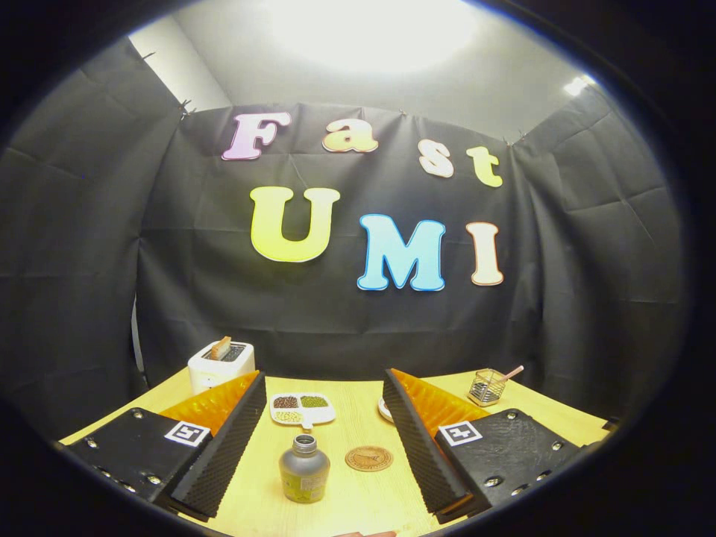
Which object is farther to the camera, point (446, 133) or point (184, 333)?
point (446, 133)

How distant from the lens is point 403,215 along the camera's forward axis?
88.1 centimetres

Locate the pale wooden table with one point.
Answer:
(358,500)

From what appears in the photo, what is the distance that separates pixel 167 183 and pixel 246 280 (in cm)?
61.0

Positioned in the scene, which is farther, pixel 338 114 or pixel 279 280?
pixel 338 114

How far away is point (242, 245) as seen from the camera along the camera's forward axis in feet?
2.498

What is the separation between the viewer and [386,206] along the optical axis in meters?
0.873

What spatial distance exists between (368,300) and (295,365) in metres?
0.358

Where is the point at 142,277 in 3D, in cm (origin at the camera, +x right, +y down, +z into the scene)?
(-82.2, 2.8, 67.0)

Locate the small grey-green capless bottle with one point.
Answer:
(303, 470)

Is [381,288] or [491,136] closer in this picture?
[381,288]

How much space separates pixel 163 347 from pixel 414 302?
3.172 feet

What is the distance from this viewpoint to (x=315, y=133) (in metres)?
0.866

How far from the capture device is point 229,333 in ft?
2.372

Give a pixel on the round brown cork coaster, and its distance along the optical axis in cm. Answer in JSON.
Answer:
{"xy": [368, 458], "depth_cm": 32.3}

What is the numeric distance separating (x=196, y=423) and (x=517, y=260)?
1.227m

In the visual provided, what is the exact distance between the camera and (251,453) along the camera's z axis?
0.991 ft

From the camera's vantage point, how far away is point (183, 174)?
740 millimetres

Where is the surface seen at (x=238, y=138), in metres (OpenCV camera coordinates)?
(-0.477, -0.640, 0.799)

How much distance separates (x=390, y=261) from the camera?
0.845 meters
